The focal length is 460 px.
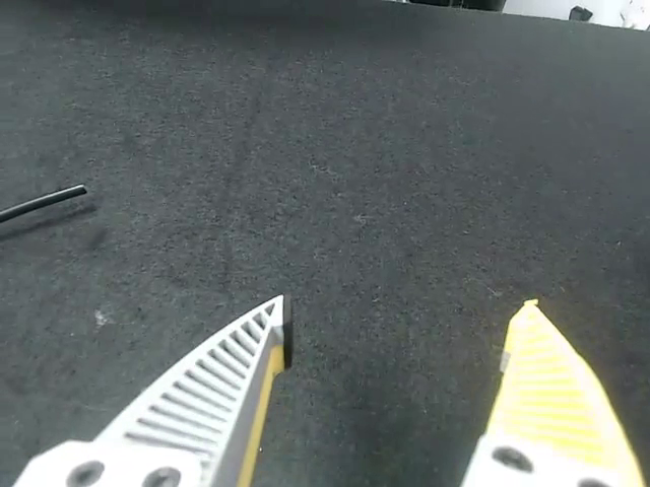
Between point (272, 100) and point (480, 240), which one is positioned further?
point (272, 100)

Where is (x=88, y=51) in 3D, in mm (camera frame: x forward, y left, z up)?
(305, 148, 123)

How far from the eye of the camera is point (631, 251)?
23.1cm

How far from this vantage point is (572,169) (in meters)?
0.264

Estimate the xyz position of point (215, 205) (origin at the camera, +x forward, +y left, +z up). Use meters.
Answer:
(0.232, 0.049, 0.016)

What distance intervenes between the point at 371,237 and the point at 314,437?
97 mm

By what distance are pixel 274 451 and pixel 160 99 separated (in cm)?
21.2

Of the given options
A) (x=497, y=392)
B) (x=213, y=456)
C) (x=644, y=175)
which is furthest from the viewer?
(x=644, y=175)

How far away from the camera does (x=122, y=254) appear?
8.27 inches

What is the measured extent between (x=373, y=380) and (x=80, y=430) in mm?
108

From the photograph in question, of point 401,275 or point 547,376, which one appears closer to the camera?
point 547,376

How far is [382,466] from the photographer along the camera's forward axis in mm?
164

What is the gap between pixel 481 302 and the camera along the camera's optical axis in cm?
20.7

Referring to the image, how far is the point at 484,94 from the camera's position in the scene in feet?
0.990

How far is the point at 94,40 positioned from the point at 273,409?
10.88 inches

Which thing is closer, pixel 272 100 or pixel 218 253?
pixel 218 253

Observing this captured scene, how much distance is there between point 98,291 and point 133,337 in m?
0.028

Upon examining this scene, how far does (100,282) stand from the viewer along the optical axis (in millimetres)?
200

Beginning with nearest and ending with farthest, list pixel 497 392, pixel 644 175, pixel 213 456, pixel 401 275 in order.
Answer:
1. pixel 213 456
2. pixel 497 392
3. pixel 401 275
4. pixel 644 175

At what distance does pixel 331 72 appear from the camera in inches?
12.14

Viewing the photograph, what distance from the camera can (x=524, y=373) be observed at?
97mm

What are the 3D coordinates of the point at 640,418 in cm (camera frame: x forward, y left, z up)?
(18.0, -12.8, -7.1)
